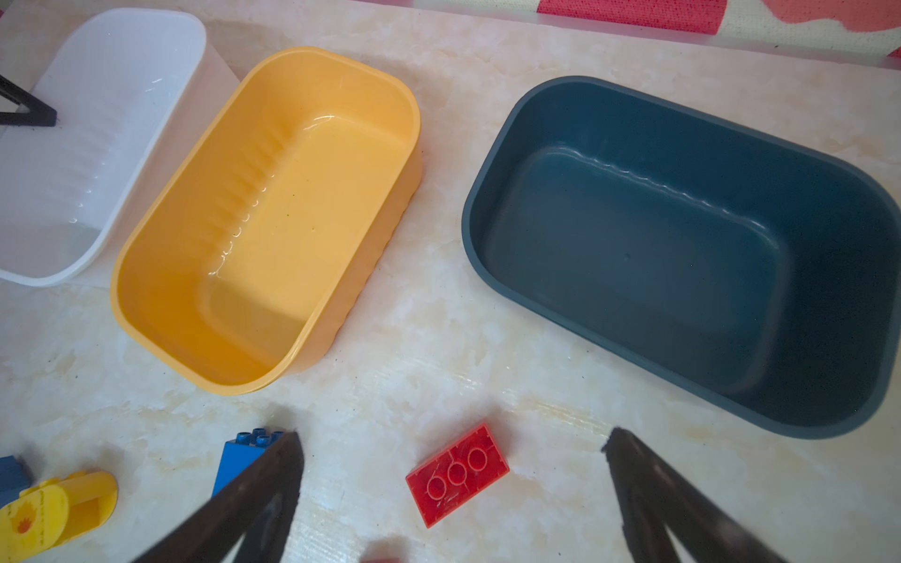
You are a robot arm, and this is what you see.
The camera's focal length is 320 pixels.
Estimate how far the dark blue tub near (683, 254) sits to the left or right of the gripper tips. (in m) Probably 0.183 metres to the right.
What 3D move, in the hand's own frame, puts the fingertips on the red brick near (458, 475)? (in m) Move the gripper 0.004 metres to the right, 0.124 metres down and 0.069 metres forward.
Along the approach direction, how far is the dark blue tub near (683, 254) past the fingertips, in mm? 164 millimetres more.
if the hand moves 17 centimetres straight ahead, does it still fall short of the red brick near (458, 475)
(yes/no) No
